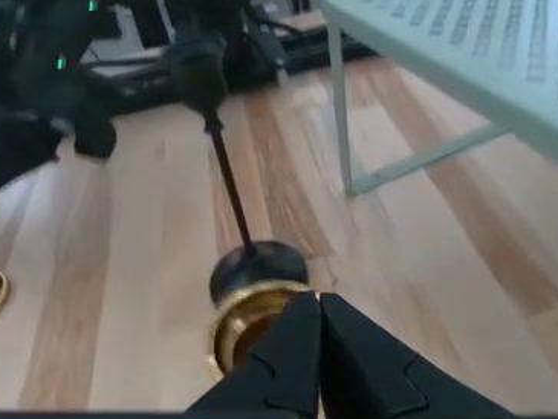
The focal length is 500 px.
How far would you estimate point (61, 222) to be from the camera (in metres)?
0.432

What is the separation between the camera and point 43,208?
45.4 centimetres

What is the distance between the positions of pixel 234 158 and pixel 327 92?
0.134m

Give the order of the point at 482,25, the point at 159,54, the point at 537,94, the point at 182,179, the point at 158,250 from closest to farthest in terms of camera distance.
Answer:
the point at 537,94 → the point at 482,25 → the point at 158,250 → the point at 182,179 → the point at 159,54

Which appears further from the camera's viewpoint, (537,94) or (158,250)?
(158,250)

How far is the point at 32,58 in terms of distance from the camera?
0.333 metres

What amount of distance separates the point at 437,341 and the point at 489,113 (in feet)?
0.476

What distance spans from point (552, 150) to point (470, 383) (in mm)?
146

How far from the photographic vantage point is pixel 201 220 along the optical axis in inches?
15.82

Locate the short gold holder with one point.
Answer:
(245,329)

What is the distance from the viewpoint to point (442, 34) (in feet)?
0.780

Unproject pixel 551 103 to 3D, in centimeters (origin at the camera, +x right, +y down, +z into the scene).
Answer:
(9.7, -3.8, 17.9)

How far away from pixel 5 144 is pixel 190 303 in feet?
0.561

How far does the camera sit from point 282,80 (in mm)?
559

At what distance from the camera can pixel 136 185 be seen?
1.495 feet

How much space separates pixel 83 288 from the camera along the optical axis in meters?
0.366

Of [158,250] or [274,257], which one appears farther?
[158,250]

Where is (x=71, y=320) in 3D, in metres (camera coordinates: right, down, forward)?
(-0.146, 0.078, 0.344)
